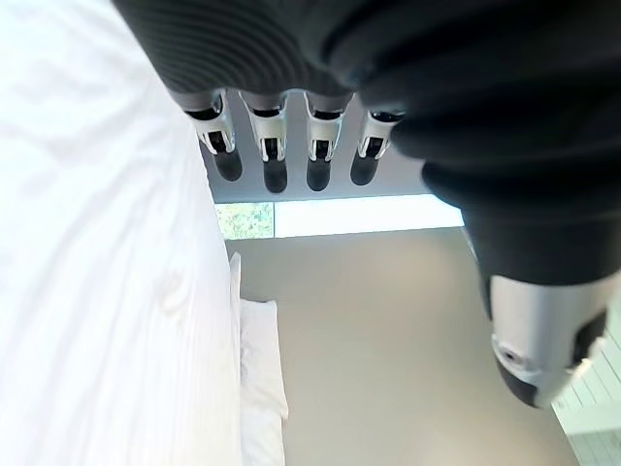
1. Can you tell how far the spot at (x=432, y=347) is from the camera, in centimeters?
129.3
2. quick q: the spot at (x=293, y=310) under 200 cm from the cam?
yes
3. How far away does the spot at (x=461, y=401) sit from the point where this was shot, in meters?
1.176
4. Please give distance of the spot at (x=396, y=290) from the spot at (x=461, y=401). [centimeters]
50.5
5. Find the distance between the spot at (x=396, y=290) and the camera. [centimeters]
144.1
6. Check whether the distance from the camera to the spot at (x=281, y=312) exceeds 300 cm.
no
